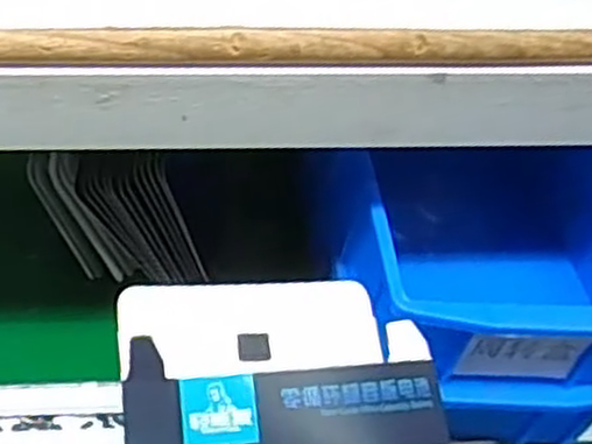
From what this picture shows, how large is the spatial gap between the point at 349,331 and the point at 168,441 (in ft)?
0.268

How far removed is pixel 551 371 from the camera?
42.7 cm

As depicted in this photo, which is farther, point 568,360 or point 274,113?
point 568,360

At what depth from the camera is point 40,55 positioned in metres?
0.280

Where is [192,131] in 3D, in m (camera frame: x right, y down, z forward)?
(-0.040, -0.035, 0.324)

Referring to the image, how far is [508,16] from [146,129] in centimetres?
20.7

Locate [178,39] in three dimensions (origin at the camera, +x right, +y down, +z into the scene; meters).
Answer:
(-0.042, -0.065, 0.292)

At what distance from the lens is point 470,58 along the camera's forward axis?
32.5 centimetres

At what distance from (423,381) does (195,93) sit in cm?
12.7

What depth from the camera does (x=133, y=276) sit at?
1.607 ft

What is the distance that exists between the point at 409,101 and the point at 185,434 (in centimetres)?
15.3

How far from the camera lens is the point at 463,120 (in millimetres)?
351

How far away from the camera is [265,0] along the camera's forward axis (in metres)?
0.511

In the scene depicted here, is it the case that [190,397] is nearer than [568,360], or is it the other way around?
[190,397]

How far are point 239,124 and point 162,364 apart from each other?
10.5 centimetres

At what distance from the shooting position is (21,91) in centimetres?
29.0

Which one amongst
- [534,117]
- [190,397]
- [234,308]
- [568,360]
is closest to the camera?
[190,397]

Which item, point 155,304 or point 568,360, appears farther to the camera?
point 568,360

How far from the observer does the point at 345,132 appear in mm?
341

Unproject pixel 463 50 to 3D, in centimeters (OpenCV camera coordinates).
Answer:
(5.9, -6.3, 32.3)

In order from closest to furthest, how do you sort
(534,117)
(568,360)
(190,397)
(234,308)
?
(190,397) → (234,308) → (534,117) → (568,360)

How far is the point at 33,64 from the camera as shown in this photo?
283mm

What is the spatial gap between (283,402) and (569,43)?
17.0 centimetres
